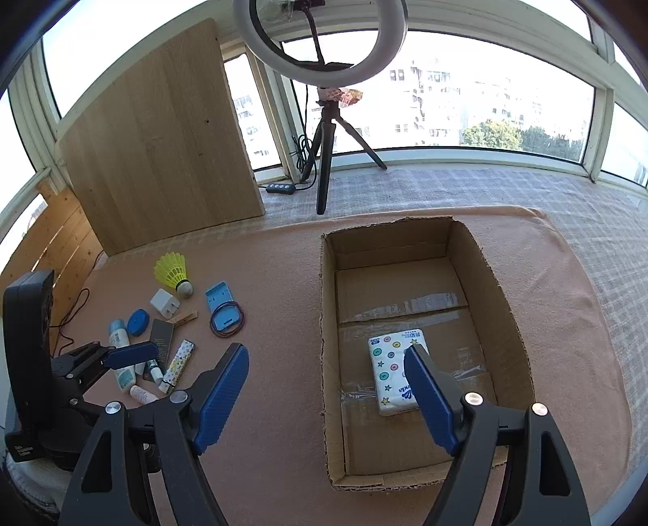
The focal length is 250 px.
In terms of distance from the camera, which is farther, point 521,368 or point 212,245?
point 212,245

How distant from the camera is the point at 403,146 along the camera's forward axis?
1.608 ft

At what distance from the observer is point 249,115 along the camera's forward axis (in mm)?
440

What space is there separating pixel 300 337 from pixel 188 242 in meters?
0.339

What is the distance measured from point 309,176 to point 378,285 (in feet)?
1.096

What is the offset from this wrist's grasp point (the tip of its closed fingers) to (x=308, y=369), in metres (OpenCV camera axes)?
(-0.020, 0.058, 0.125)

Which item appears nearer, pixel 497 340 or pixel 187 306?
pixel 497 340

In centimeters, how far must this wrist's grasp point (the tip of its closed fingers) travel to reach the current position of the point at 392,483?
11.8

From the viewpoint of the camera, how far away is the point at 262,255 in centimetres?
37.9

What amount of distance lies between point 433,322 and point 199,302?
0.324 metres

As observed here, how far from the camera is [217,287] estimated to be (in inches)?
13.65

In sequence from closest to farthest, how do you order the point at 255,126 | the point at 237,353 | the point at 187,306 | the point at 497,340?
the point at 237,353
the point at 497,340
the point at 187,306
the point at 255,126

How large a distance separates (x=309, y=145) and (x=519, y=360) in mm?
471

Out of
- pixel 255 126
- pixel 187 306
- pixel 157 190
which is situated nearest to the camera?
pixel 187 306

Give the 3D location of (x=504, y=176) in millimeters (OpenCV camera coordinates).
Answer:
(398, -231, 413)

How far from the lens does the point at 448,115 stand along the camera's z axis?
417 mm

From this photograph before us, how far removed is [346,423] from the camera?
8.06 inches

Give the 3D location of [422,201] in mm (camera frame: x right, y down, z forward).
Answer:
(168, -136, 395)

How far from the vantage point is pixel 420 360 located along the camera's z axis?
3.63 inches

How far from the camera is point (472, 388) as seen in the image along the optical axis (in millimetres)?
195

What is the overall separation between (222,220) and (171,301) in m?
0.202

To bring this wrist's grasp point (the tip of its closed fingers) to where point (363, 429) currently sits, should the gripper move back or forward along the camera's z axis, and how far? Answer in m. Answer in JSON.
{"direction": "forward", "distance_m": 0.069}

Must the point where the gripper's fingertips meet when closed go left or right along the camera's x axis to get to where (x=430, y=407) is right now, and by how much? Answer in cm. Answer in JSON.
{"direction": "right", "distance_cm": 3.7}

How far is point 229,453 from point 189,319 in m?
0.199

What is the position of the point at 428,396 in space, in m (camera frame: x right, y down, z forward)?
(0.038, 0.043, 0.079)

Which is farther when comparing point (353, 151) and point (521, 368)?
point (353, 151)

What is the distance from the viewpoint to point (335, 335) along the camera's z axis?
0.253 m
